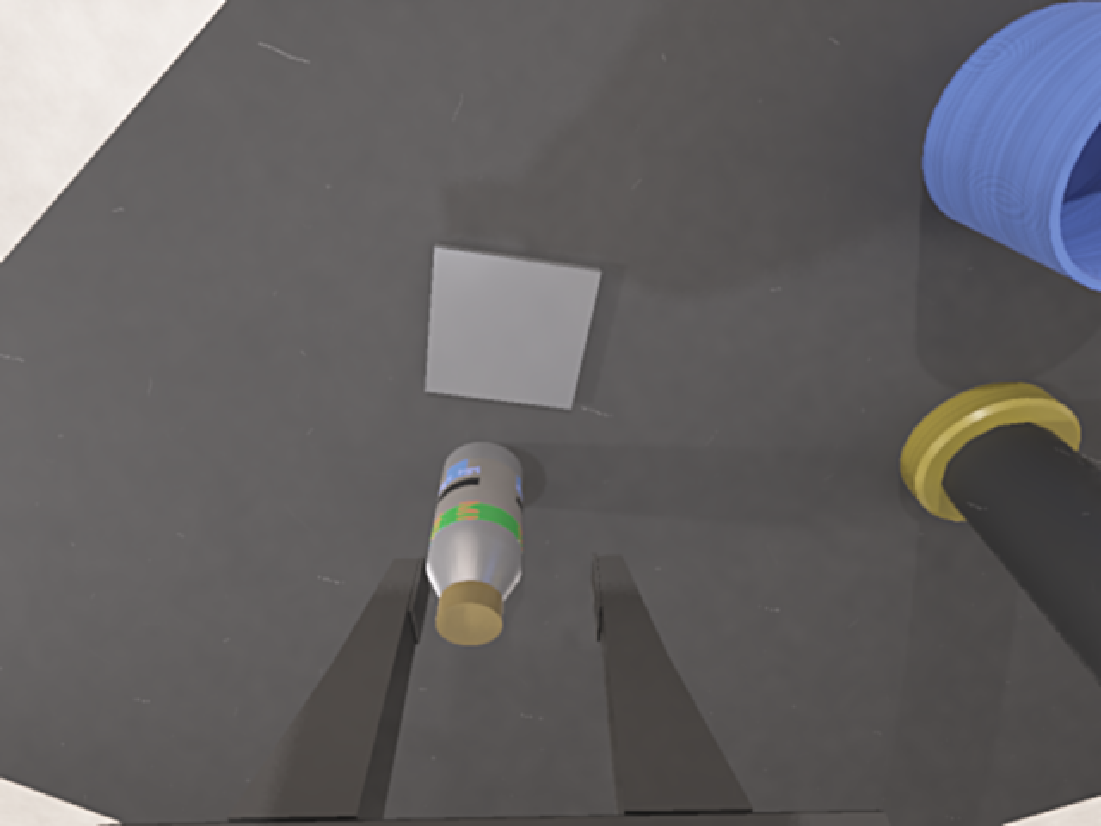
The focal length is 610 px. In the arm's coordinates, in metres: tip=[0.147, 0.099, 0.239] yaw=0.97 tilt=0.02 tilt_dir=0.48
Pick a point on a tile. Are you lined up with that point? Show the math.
Tile: pixel (508, 326)
Spot straight below the gripper: (517, 290)
Offset right in the image ≈ -0.006 m
Offset up in the image ≈ -0.019 m
Image right, in the arm's axes = (cos(yaw), sin(yaw)) = (cos(0.97), sin(0.97)) = (0.565, 0.825)
Image up, in the arm's axes = (-sin(yaw), cos(yaw)) = (-0.825, 0.565)
Move = offset right × image right + offset up × image up = -0.006 × (0.565, 0.825) + (-0.019) × (-0.825, 0.565) = (0.012, -0.016) m
New position = tip + move = (0.147, 0.099) + (0.012, -0.016) = (0.159, 0.083) m
Length of the move = √(0.012² + (-0.016)²) = 0.02000 m
Lined up (within 0.02 m)? 0.02000 ≥ 0.02, so no
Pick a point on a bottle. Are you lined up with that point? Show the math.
Bottle: pixel (477, 541)
Spot straight below the gripper: (517, 290)
Offset right in the image ≈ -0.022 m
Offset up in the image ≈ -0.097 m
Image right, in the arm's axes = (cos(yaw), sin(yaw)) = (cos(0.97), sin(0.97)) = (0.565, 0.825)
Image up, in the arm's axes = (-sin(yaw), cos(yaw)) = (-0.825, 0.565)
Move = offset right × image right + offset up × image up = -0.022 × (0.565, 0.825) + (-0.097) × (-0.825, 0.565) = (0.068, -0.073) m
New position = tip + move = (0.147, 0.099) + (0.068, -0.073) = (0.215, 0.026) m
Length of the move = √(0.068² + (-0.073)²) = 0.100 m
Lined up (within 0.02 m)? 0.100 ≥ 0.02, so no
